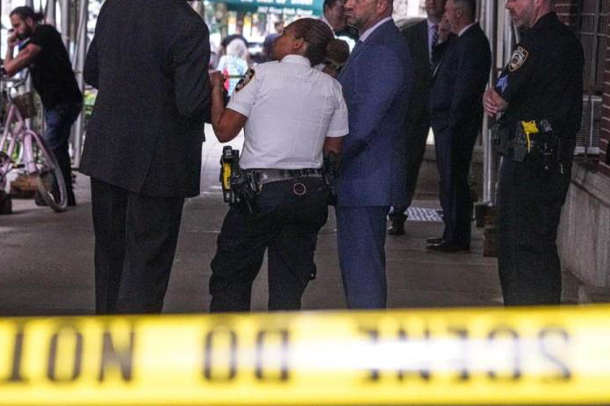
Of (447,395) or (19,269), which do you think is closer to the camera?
(447,395)

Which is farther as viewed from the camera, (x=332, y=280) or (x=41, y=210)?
(x=41, y=210)

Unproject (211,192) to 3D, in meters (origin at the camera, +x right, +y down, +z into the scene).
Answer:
(-0.95, -0.11, 14.41)

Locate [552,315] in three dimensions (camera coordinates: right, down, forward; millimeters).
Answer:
(889, 406, 5102)

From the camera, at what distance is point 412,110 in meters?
10.6

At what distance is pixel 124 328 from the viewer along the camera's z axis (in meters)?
5.29

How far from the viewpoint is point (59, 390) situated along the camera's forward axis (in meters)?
4.59

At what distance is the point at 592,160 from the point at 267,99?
461 cm

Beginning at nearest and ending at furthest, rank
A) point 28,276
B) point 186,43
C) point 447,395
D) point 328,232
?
point 447,395 < point 186,43 < point 28,276 < point 328,232

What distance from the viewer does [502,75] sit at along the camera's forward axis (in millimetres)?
6961

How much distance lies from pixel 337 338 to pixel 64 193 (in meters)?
8.15

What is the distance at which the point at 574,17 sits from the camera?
11090 millimetres

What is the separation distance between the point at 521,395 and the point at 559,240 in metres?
5.52

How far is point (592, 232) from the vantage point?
929 cm

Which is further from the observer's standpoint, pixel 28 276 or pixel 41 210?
pixel 41 210

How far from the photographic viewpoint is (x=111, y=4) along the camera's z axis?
6.08m

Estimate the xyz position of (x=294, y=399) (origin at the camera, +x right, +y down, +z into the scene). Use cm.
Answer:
(-3, 61, 445)

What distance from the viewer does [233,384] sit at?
4.61 m

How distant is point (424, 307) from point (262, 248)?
2.37 metres

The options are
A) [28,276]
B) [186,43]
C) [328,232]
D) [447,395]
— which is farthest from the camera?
[328,232]

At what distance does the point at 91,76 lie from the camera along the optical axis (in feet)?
20.6

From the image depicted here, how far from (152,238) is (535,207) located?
1899 mm

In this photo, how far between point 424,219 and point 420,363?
7.97m
